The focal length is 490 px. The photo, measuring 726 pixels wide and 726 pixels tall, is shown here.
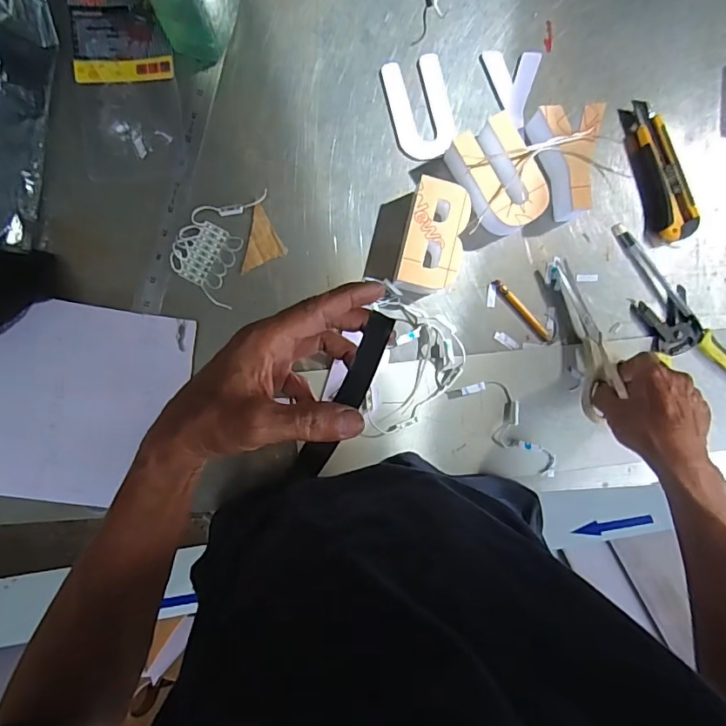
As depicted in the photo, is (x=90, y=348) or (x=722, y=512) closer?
(x=722, y=512)

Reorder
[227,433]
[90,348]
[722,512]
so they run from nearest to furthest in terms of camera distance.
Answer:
[227,433]
[722,512]
[90,348]

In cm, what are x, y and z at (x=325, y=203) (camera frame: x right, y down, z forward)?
(-4.1, -17.2, 52.5)

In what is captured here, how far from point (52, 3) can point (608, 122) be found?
598 mm

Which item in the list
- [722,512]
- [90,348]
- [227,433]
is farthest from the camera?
[90,348]

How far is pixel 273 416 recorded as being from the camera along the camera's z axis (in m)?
0.284

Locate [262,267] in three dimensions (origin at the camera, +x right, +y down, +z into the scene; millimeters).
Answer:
(-106, -101, 514)

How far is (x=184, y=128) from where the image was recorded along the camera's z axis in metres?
0.508

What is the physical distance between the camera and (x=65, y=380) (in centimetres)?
48.5

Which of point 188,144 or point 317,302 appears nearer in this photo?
point 317,302

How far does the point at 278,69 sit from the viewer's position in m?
0.522

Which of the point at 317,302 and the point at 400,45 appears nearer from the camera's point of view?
the point at 317,302

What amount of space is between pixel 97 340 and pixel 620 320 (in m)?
0.561

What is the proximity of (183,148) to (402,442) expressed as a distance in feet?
1.265

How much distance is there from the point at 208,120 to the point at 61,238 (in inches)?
7.66

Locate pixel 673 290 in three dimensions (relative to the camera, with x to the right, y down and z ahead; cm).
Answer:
(34.9, -8.2, 54.9)

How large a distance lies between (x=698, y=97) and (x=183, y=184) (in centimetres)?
58.8

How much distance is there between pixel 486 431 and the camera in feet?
1.756

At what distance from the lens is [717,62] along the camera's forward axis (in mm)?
556

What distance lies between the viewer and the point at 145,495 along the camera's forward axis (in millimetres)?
305

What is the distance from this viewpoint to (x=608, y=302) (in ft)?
1.801

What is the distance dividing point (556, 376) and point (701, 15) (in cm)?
44.3

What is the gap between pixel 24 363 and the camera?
0.475m
